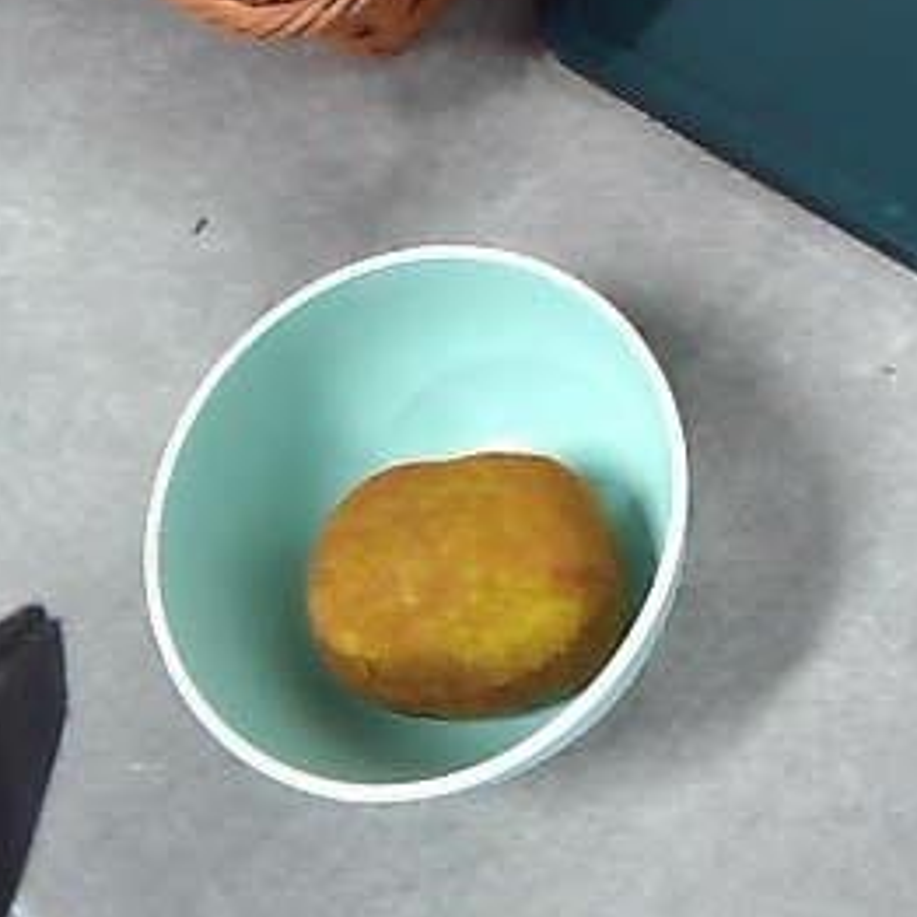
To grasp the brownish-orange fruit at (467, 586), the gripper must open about seven centimetres.
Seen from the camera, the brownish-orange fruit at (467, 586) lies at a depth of thirty-three centimetres.
